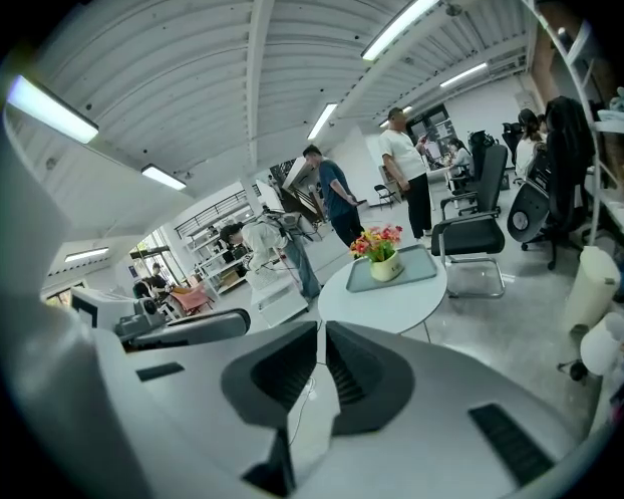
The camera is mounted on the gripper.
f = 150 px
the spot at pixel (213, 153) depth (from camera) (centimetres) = 226.3
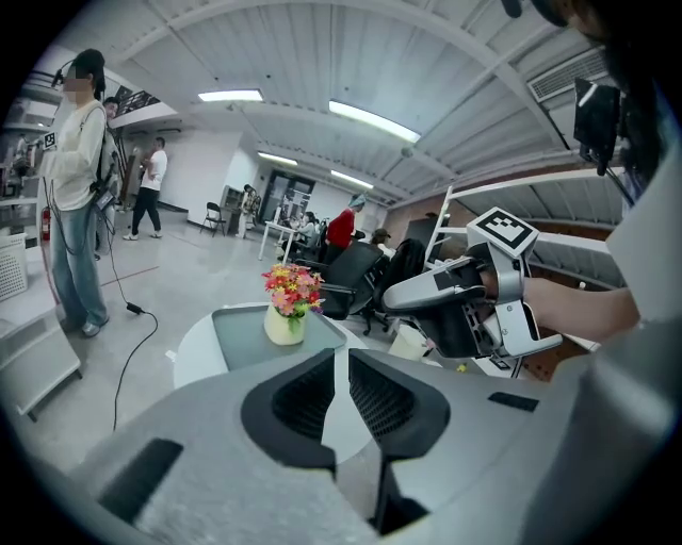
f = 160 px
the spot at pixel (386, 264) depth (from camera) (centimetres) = 177.5
